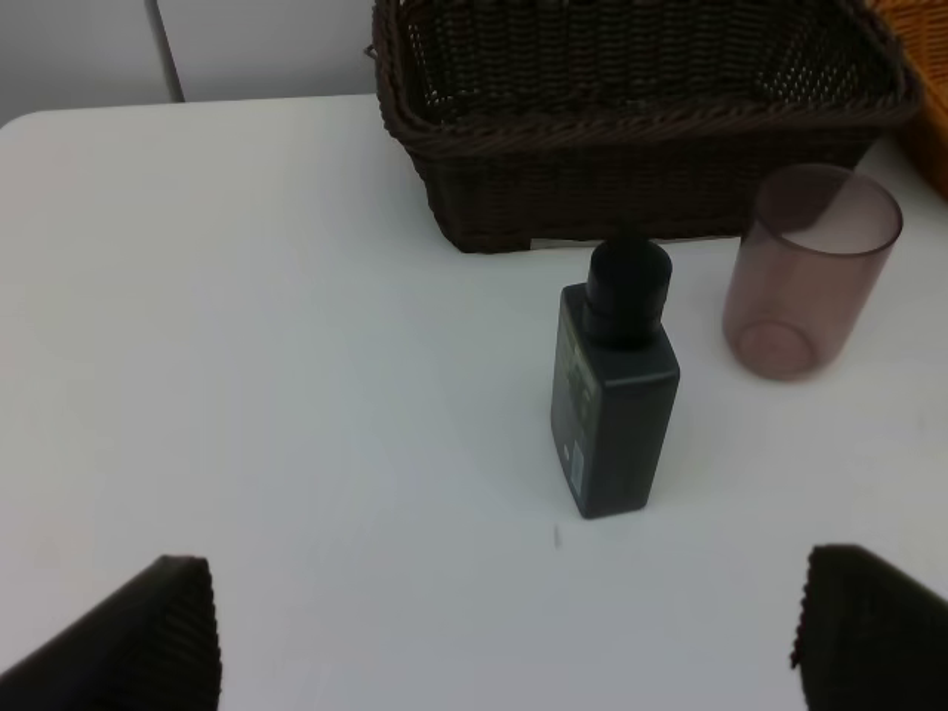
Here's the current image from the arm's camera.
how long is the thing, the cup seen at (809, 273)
11.2 cm
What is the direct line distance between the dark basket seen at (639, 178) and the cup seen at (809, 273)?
12.0 cm
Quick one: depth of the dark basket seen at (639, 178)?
50.3 cm
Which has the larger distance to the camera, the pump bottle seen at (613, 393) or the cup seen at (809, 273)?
The cup
